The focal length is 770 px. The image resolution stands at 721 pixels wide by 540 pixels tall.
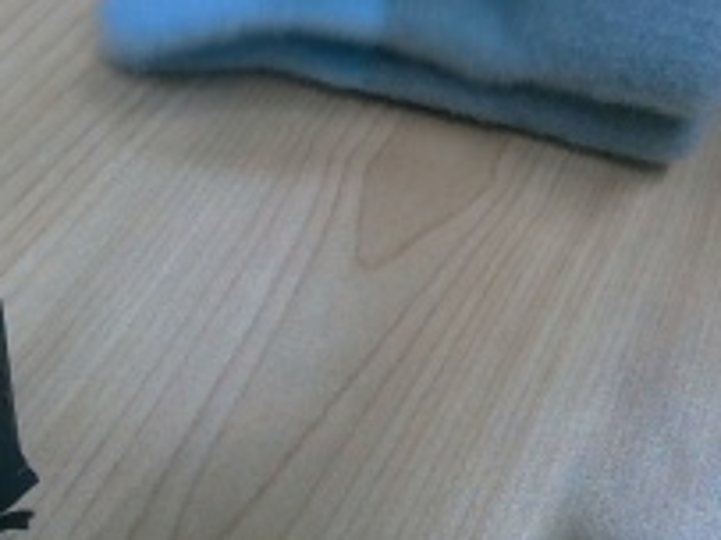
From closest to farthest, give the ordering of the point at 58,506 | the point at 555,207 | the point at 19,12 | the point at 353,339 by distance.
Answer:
1. the point at 58,506
2. the point at 353,339
3. the point at 555,207
4. the point at 19,12

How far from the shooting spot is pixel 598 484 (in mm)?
116

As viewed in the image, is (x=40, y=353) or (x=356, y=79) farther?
(x=356, y=79)

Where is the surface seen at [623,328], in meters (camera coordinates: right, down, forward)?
(0.044, 0.010, 0.133)

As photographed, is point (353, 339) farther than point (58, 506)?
Yes

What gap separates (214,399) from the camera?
0.118m

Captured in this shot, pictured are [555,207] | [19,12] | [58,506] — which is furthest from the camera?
[19,12]

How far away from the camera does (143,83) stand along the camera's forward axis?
6.36 inches

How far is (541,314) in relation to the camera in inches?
5.27

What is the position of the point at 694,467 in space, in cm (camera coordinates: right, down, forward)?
(5.1, 3.0, 11.9)

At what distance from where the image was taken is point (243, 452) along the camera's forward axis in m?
0.113

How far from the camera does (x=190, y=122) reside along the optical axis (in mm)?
155

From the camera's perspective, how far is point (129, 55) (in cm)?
15.7

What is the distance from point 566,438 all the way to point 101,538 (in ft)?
0.232

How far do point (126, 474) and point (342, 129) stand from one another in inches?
3.21

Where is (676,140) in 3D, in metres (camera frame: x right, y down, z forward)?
(0.060, -0.025, 0.151)

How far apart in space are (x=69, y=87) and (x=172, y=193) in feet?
0.127

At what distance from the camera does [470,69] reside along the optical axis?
15.0 centimetres

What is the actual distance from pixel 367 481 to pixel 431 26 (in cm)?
8.5

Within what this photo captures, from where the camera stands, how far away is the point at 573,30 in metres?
0.141

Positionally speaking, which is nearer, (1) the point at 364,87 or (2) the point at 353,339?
(2) the point at 353,339

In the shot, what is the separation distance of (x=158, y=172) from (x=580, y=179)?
8.2 centimetres

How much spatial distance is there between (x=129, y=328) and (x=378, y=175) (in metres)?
0.056
